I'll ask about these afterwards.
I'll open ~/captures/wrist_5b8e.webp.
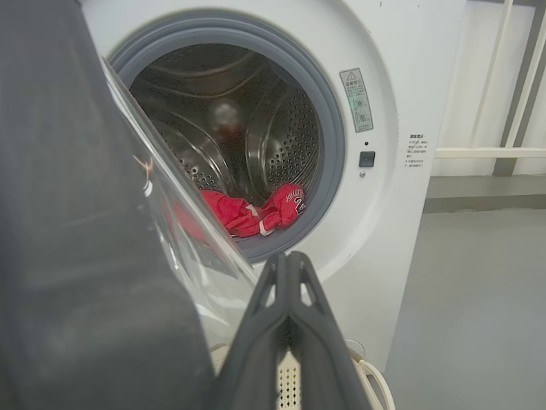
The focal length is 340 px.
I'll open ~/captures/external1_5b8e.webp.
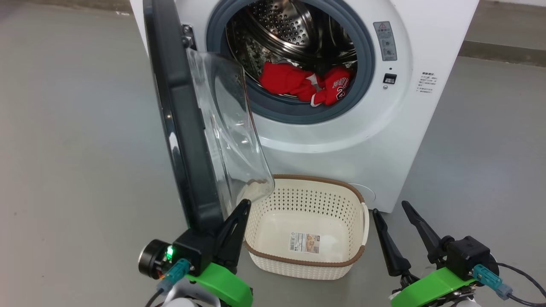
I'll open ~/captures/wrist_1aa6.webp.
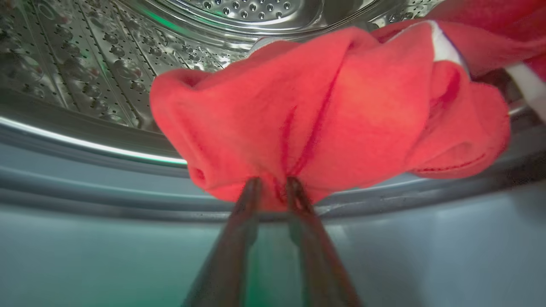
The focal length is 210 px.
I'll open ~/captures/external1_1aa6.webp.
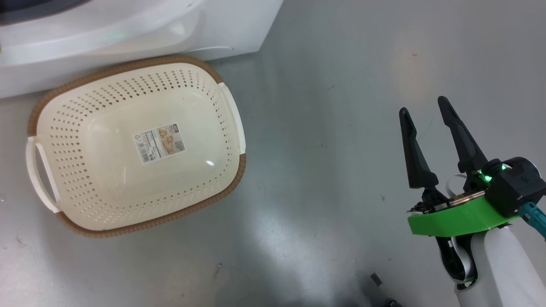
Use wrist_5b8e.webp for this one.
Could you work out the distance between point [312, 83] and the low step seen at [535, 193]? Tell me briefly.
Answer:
Point [312, 83] and the low step seen at [535, 193] are 156.3 cm apart.
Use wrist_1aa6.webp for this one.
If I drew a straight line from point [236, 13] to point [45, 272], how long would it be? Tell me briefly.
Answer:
Point [45, 272] lies at a distance from point [236, 13] of about 35.2 cm.
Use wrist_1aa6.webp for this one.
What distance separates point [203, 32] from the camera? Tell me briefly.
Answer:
Point [203, 32] sits 30.8 cm from the camera.
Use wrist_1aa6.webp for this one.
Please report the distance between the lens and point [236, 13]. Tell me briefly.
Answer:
Relative to the camera, point [236, 13] sits at a depth of 30.2 cm.
